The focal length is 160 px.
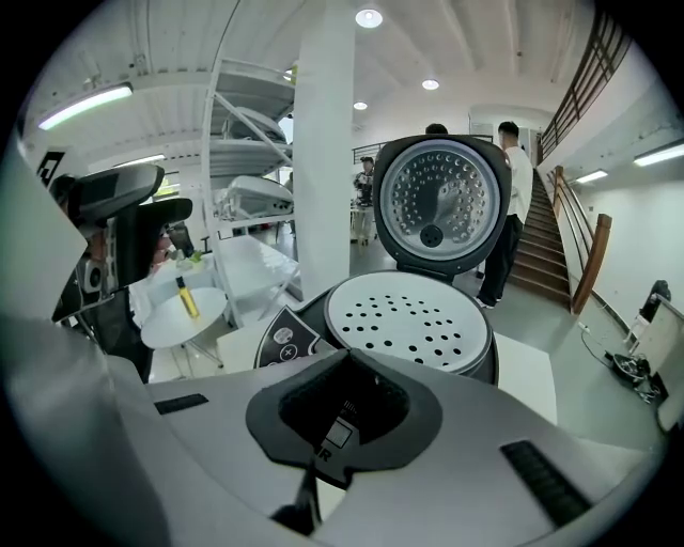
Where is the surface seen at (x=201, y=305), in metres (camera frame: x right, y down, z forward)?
(-0.762, 0.169, 0.646)

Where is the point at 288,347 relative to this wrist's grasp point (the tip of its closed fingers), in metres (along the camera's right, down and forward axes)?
(-0.046, 0.012, 0.019)

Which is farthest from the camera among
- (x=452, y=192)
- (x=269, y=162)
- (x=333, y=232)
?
(x=269, y=162)

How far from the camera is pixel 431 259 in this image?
314 millimetres

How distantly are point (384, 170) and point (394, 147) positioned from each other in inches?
1.89

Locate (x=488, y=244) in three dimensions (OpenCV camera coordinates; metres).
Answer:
(0.248, -0.050, 0.234)

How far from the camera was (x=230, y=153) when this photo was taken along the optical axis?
2.224ft

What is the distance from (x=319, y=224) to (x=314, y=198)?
5.49 inches

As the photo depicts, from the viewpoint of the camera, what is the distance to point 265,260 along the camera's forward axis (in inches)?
52.41

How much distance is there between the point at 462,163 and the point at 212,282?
5.408 feet

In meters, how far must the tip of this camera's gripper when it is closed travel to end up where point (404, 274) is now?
0.250

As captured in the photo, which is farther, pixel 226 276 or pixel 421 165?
pixel 226 276

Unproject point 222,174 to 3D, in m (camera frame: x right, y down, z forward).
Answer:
(-1.121, -0.860, 1.074)

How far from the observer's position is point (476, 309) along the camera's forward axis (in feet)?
0.684

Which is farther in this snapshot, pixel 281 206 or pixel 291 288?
pixel 291 288

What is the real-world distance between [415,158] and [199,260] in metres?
1.620

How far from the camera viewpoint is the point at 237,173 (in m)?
1.158

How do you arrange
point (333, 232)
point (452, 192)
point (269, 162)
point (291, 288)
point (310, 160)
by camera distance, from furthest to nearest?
point (291, 288), point (269, 162), point (333, 232), point (310, 160), point (452, 192)

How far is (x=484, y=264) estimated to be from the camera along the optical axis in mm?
1795

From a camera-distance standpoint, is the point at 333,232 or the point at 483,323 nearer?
the point at 483,323

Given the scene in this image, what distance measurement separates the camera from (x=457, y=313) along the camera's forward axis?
0.232 m

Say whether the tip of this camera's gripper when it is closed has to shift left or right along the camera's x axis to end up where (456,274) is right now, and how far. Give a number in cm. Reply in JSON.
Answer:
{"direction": "right", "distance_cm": 22.0}

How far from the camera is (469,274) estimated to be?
1996mm

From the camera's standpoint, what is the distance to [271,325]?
155mm

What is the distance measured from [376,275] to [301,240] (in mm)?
682

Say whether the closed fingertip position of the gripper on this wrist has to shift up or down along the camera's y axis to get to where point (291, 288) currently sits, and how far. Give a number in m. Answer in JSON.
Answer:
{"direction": "down", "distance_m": 0.133}

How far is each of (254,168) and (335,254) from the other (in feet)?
3.531
